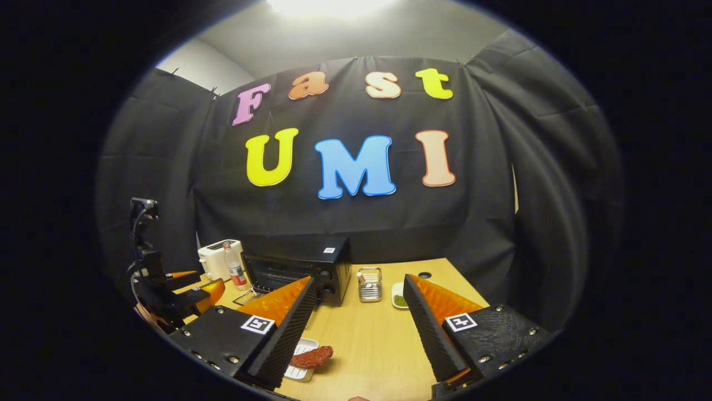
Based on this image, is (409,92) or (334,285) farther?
(409,92)

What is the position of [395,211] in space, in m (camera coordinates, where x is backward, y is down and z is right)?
(-0.734, 0.035, 0.157)

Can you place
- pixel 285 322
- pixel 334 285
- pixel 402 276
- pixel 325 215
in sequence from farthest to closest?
pixel 325 215
pixel 402 276
pixel 334 285
pixel 285 322

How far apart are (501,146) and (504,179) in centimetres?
19.1

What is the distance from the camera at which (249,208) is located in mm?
801

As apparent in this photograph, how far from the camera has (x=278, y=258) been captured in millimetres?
464

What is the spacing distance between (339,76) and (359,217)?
33.45 inches

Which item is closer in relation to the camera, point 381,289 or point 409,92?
point 381,289

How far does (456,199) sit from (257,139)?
102.7cm

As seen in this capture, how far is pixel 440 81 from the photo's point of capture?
2.184 ft

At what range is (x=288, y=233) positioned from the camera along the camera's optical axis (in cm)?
79.2

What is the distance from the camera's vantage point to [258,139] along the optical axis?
0.77 m

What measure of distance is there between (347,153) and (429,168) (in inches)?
13.98

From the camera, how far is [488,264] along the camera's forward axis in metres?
0.65

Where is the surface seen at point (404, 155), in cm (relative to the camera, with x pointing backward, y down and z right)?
(-71.5, -23.6, 19.7)

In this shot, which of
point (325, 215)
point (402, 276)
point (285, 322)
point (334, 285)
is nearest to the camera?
point (285, 322)

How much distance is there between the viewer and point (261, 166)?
0.78m

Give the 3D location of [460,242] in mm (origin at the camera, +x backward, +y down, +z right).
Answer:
(-698, 198, 467)

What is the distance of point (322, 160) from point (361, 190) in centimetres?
22.8

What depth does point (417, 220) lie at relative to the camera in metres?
0.73

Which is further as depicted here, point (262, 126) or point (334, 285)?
point (262, 126)

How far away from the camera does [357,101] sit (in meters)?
0.72

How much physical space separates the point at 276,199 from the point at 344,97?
65.1cm
